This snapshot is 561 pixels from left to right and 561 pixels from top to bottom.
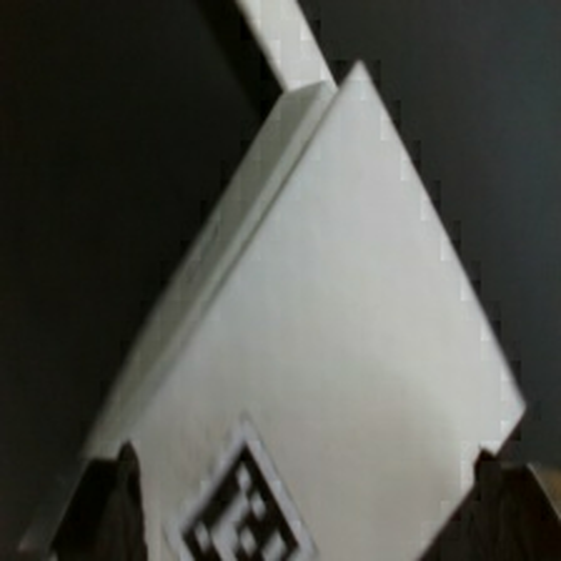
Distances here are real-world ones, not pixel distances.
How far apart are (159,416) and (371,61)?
7.80 inches

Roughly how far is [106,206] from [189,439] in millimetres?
181

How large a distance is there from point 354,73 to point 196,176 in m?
0.18

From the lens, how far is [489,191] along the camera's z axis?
260 millimetres

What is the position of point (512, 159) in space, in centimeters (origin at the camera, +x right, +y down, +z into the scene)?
(14.8, -4.3, 25.8)

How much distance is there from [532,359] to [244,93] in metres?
0.22

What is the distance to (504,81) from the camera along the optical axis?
0.25m

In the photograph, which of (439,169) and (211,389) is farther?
(439,169)

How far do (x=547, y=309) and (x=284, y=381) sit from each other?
0.26 meters

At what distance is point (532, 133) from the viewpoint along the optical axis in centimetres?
25.7

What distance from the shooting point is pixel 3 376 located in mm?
247

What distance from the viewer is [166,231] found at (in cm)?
24.6

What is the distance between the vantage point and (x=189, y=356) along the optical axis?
0.09m

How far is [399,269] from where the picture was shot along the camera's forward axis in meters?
0.09

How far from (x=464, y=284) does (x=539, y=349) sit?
0.774 ft

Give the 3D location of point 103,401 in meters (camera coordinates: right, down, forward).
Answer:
(-0.116, 0.045, 0.255)

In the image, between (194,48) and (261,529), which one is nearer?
(261,529)

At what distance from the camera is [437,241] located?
3.37 inches

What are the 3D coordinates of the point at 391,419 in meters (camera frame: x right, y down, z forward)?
(0.024, 0.018, 0.090)

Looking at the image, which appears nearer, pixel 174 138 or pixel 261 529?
pixel 261 529

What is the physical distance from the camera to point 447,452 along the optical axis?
0.09 metres
